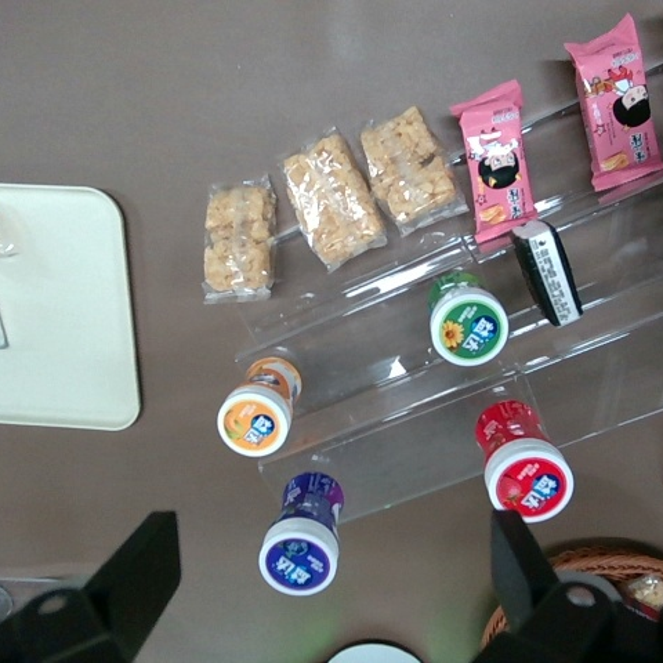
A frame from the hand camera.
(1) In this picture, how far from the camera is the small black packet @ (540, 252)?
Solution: 39 cm.
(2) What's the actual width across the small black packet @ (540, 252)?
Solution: 3 cm.
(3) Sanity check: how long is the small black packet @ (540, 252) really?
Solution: 8 cm.
